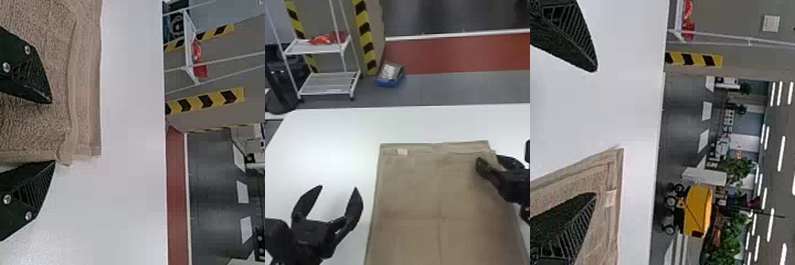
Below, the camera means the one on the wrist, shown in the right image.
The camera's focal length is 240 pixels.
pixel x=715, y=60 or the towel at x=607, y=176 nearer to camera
Should be the towel at x=607, y=176.

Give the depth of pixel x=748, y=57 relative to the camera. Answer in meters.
The depth is 1.899m.

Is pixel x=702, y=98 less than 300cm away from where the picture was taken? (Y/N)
N.

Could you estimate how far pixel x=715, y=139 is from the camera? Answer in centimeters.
It's 1049.5cm away.

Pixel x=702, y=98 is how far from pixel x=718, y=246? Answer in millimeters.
roughly 6950mm

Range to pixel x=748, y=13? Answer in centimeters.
It's roughly 187.2cm from the lens.

